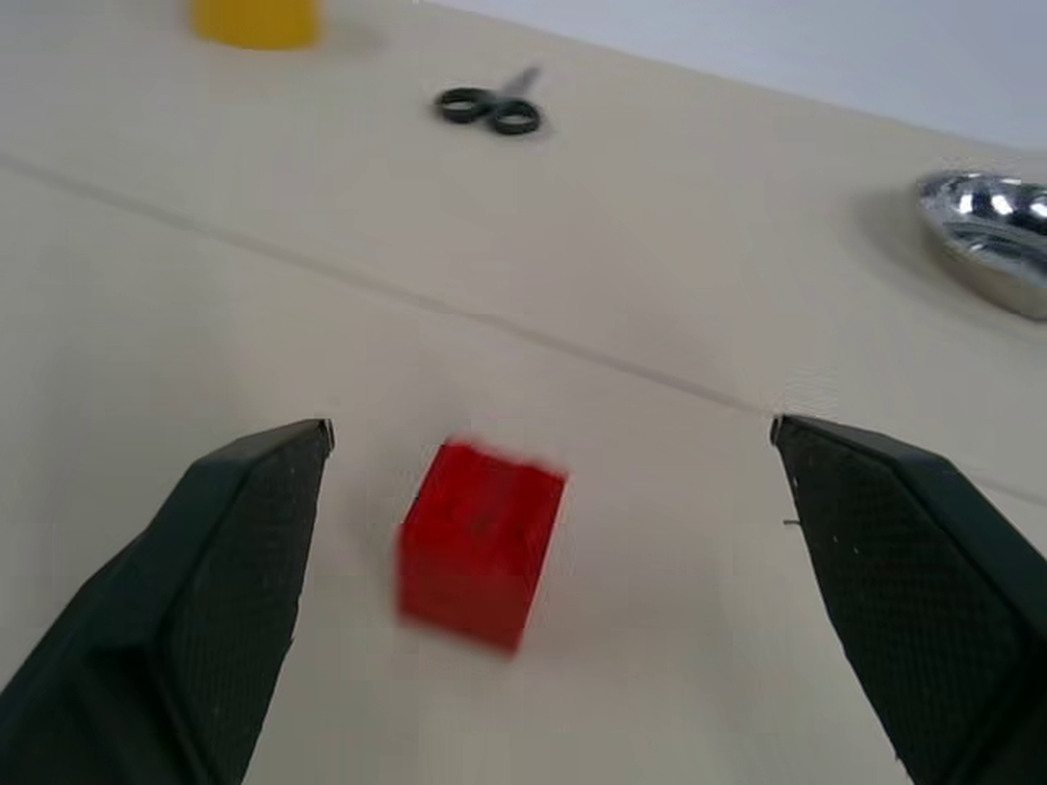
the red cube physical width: 3.2 centimetres
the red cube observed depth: 14.1 centimetres
